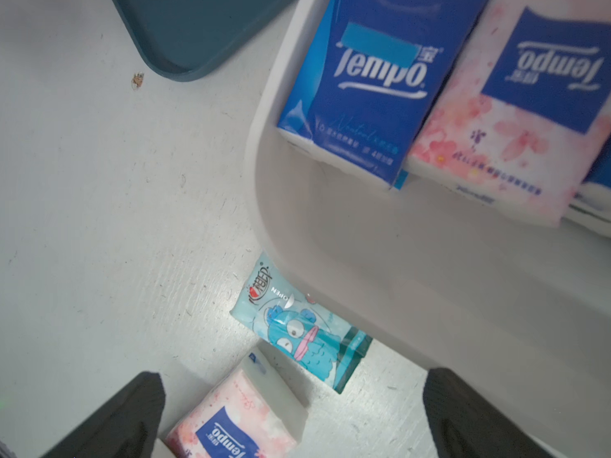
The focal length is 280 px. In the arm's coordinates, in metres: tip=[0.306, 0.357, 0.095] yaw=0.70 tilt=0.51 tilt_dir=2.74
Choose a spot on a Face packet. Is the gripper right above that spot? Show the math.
Face packet: pixel (293, 322)
Where the gripper would land: (306, 317)
Error right in the image ≈ -0.007 m
Error up in the image ≈ -0.004 m
Image right, in the arm's axes = (cos(yaw), sin(yaw)) = (cos(0.70), sin(0.70)) = (0.765, 0.644)
Image up, in the arm's axes = (-sin(yaw), cos(yaw)) = (-0.644, 0.765)
Move = error right × image right + error up × image up = -0.007 × (0.765, 0.644) + (-0.004) × (-0.644, 0.765) = (-0.003, -0.008) m
Goal = tip + move = (0.306, 0.357) + (-0.003, -0.008) = (0.303, 0.349) m
Length of the move = √((-0.003)² + (-0.008)²) = 0.009 m
Lined up (within 0.02 m)? 0.009 < 0.02, so yes
